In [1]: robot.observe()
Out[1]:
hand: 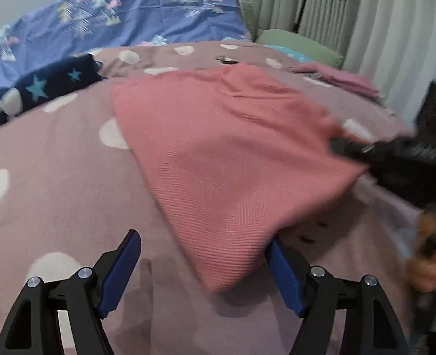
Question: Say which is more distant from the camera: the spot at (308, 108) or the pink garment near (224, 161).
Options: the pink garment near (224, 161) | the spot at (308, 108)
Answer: the spot at (308, 108)

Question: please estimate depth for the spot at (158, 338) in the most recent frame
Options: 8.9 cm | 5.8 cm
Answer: 8.9 cm

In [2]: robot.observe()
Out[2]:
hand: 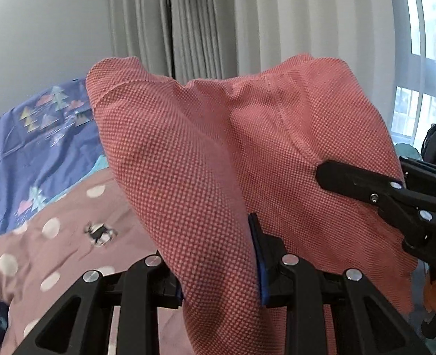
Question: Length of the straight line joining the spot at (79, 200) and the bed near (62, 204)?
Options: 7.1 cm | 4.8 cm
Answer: 7.1 cm

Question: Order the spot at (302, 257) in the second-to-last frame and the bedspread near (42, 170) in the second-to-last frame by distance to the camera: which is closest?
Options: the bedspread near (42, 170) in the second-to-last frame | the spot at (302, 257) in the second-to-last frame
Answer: the spot at (302, 257) in the second-to-last frame

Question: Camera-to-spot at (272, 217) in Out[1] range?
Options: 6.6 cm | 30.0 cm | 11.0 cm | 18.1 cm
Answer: 11.0 cm

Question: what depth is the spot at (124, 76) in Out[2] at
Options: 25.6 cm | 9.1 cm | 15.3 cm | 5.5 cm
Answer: 9.1 cm

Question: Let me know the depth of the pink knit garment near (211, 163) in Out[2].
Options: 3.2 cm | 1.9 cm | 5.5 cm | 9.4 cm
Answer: 9.4 cm

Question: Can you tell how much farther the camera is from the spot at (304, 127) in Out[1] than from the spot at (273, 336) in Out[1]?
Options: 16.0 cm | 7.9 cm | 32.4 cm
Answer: 7.9 cm

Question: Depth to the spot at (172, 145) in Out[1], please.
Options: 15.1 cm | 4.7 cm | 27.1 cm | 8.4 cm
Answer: 15.1 cm

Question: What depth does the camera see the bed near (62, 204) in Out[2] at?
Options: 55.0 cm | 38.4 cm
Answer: 55.0 cm

